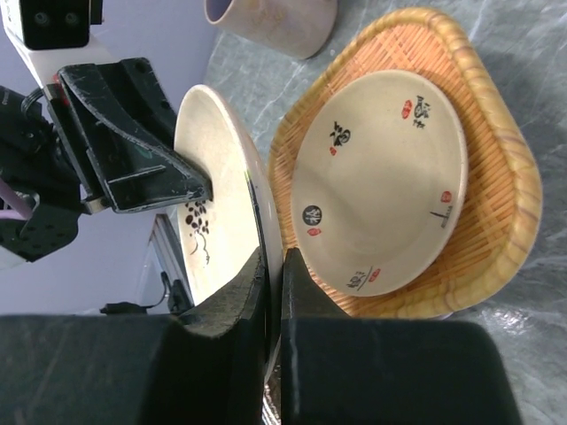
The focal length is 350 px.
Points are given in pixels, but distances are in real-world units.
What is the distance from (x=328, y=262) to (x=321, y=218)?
3.8 cm

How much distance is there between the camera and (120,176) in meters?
0.22

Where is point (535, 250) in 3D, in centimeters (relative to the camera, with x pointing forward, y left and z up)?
(21.5, -15.4, -2.5)

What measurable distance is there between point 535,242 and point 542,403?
97mm

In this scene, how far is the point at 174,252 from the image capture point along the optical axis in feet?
2.34

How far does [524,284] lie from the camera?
219mm

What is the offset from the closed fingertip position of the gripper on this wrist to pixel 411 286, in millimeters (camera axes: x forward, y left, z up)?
(56, -77, -26)

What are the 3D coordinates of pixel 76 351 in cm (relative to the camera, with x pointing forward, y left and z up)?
(3.2, 2.0, -1.3)

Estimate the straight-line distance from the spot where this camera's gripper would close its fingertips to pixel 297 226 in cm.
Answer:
14.1

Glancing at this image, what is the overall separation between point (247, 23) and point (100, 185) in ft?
0.69

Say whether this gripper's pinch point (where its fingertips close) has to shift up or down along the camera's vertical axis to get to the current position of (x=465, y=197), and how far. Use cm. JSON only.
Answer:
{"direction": "up", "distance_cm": 2.5}

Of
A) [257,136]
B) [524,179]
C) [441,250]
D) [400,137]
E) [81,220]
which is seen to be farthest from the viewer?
[81,220]

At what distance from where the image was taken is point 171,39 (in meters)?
0.61

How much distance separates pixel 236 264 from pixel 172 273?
56.0cm

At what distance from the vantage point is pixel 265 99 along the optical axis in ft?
1.56

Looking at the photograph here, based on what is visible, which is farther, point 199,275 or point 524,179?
point 199,275

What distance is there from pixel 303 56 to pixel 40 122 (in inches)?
10.46

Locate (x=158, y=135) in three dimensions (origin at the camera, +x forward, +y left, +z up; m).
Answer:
(0.240, 0.091, 0.052)

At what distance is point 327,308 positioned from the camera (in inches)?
3.19

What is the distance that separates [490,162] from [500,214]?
27 mm

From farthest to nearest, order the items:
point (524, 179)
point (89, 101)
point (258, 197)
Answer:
point (89, 101) → point (524, 179) → point (258, 197)

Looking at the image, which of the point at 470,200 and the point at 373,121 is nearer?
the point at 470,200

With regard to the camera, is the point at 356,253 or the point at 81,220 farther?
the point at 81,220

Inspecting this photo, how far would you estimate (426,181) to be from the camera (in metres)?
0.21

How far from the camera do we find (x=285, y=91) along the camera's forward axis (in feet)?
1.44

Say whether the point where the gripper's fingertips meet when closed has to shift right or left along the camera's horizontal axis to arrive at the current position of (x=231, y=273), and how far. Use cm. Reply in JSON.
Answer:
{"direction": "left", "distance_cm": 2.9}

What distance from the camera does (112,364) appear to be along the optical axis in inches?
1.22
